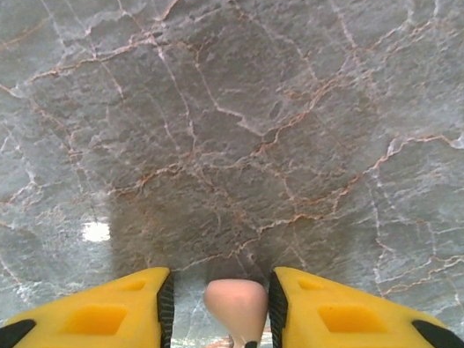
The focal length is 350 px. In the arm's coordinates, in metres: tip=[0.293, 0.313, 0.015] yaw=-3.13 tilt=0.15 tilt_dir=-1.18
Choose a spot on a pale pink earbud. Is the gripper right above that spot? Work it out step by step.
Pale pink earbud: pixel (237, 301)
Spot straight below the gripper: (223, 282)
Error right in the image ≈ 0.004 m
Error up in the image ≈ 0.001 m
Image right, in the arm's axes = (cos(yaw), sin(yaw)) = (cos(-3.13), sin(-3.13)) = (-1.000, -0.012)
Image up, in the arm's axes = (-sin(yaw), cos(yaw)) = (0.012, -1.000)
Move = error right × image right + error up × image up = 0.004 × (-1.000, -0.012) + 0.001 × (0.012, -1.000) = (-0.004, -0.001) m
Target = tip + move = (0.293, 0.313) + (-0.004, -0.001) = (0.289, 0.312) m
Distance to move = √((-0.004)² + (-0.001)²) = 0.004 m
Lined up (within 0.02 m)? 0.004 < 0.02, so yes
